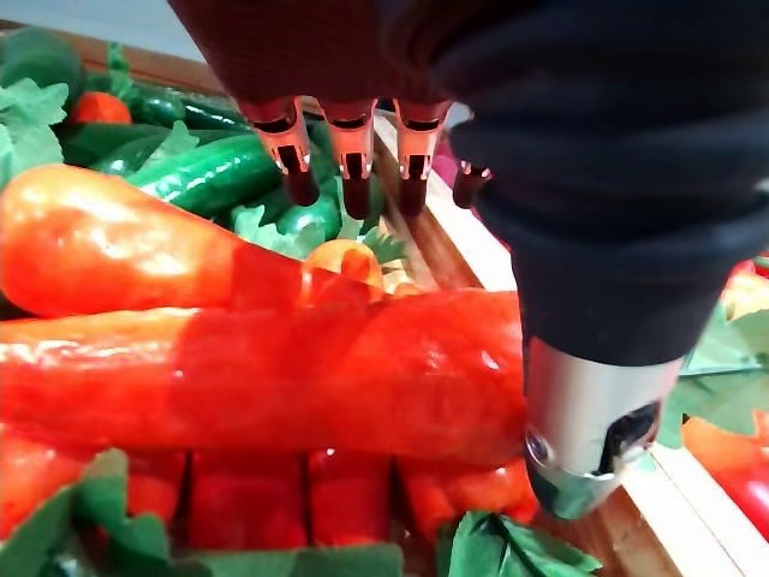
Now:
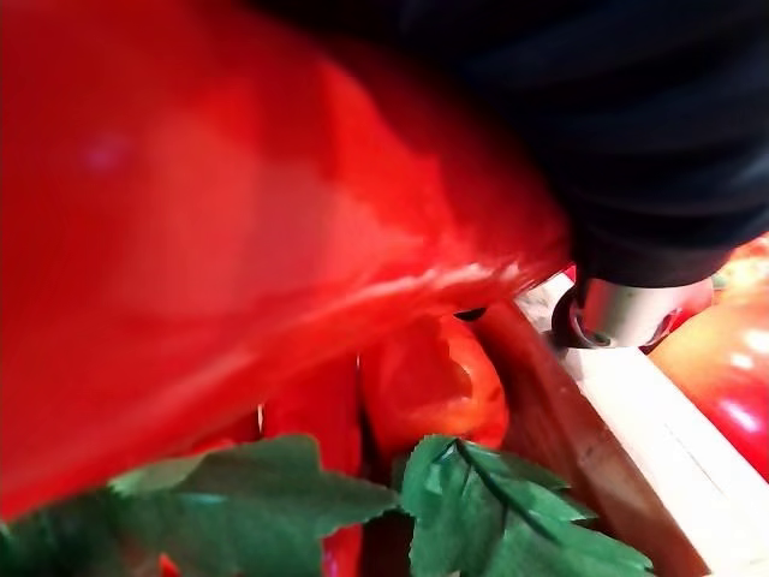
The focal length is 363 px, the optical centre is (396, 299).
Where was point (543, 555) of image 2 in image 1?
out of view
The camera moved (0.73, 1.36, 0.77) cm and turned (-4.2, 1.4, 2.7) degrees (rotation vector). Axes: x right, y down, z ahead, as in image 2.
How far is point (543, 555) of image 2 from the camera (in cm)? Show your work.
In image 1: out of view, so can't triangulate
Depth ≈ 7.4 cm
